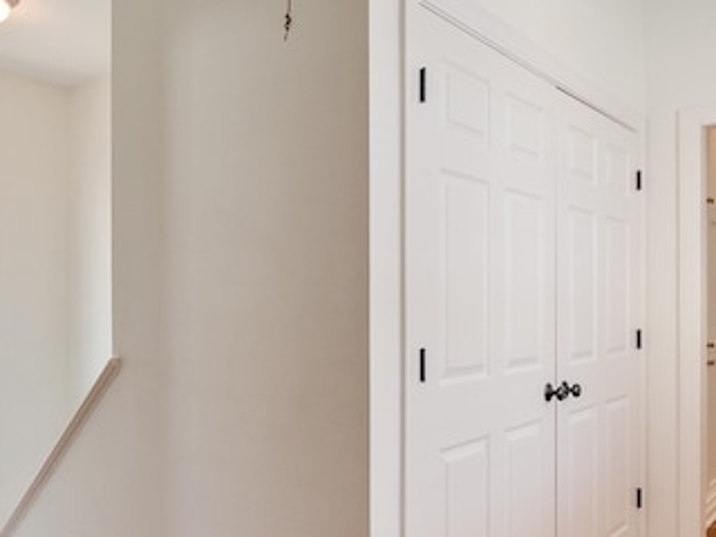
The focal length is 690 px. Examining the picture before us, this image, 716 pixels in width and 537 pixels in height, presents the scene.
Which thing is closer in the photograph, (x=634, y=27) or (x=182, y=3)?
(x=182, y=3)

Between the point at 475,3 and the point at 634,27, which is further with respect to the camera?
the point at 634,27

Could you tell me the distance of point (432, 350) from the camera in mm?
1859

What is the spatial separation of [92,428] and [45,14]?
91.7 inches

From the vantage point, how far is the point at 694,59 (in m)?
3.28

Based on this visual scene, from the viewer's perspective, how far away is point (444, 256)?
193 centimetres

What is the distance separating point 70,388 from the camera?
465cm

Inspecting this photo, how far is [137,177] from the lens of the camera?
7.74ft

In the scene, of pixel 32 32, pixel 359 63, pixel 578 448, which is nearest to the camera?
pixel 359 63

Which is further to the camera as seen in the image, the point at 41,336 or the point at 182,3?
the point at 41,336

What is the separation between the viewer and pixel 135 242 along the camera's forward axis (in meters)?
2.35

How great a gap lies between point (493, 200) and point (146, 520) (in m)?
1.52

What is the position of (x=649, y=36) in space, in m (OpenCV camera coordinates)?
(1.38, -1.08, 3.41)

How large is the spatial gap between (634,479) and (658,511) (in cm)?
22

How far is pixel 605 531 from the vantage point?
2823mm

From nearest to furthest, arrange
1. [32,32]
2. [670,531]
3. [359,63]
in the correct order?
[359,63] → [670,531] → [32,32]

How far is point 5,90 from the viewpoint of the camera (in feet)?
14.6

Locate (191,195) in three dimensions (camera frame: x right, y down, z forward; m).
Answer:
(-0.52, -0.22, 2.15)

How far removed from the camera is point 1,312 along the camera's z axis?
14.2 ft

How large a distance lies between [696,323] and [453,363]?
5.69ft

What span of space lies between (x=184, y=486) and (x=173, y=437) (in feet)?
0.52

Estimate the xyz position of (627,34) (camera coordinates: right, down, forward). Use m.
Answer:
(1.20, -1.04, 3.22)

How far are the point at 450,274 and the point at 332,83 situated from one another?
60cm
